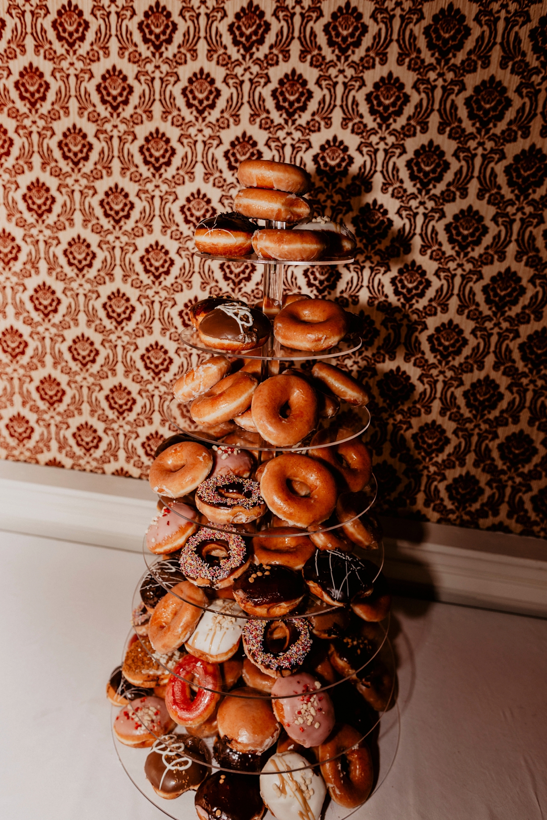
In camera coordinates, the chocolate donut with white drizzle seen at 234,328 has a depth of 82.3 centimeters.
The top tier donut seen at 273,176 lies at roughly 80.2 centimeters from the camera.
The camera's distance to the glazed filled donut seen at 346,766 comes out to 94.5 centimeters.
In this image, pixel 492,556 is behind the pink iced donut seen at 303,709 by roughly 34.7 centimeters.
Looking at the red iced ring donut seen at 183,690 and pixel 200,160, the one further back is pixel 200,160.
For the chocolate ring donut with sprinkles seen at 277,644 versus pixel 36,115, the deeper object is pixel 36,115.
The actual distance between the red iced ring donut seen at 183,690 and the top tier donut seen at 273,176 is close to 64.5 centimeters.
Pixel 492,556 and the chocolate donut with white drizzle seen at 234,328 sit about 68.0 centimeters from each other.
